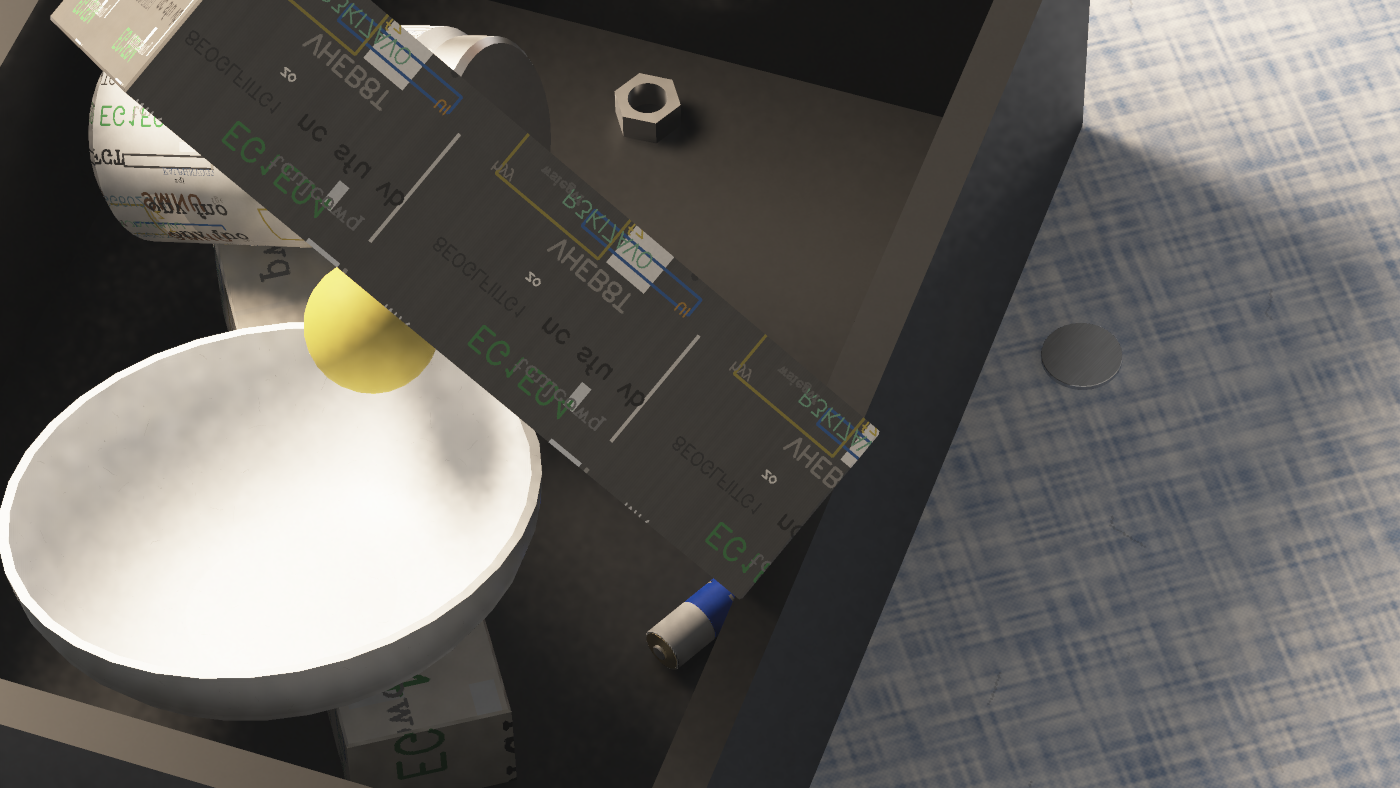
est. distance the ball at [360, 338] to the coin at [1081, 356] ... 0.25m
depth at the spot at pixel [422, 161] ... 1.39m
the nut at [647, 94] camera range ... 1.76m
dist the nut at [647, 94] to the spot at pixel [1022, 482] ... 0.19m
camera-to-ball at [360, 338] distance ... 1.57m
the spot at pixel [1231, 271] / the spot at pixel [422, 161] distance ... 0.41m
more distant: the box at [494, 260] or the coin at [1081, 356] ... the coin
